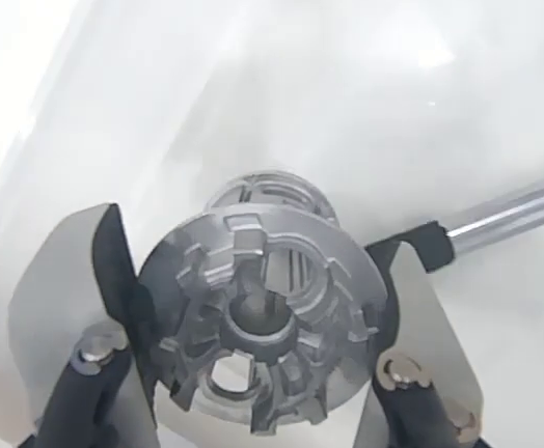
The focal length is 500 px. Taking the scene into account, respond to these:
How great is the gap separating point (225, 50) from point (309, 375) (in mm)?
133

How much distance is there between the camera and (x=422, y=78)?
195 millimetres

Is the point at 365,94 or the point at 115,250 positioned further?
the point at 365,94

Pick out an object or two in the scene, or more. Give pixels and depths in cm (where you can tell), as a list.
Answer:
- round grey metal hub (263, 324): 11.8 cm
- clear plastic bin (69, 63)

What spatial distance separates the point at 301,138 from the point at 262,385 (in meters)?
0.112

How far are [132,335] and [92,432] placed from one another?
3.0 cm

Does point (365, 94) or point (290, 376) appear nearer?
point (290, 376)

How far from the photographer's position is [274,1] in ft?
0.626

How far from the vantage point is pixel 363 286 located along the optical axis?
11.4 cm

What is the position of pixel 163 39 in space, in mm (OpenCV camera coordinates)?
(-42, -72, 194)

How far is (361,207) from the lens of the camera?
0.683ft

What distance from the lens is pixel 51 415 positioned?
0.079 metres

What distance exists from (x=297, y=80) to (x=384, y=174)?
2.00 inches

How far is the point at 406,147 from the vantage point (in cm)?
20.2

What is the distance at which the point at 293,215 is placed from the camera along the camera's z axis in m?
0.112

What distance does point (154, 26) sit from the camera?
0.629ft

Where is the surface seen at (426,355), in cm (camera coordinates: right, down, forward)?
(3.1, 2.6, 10.0)
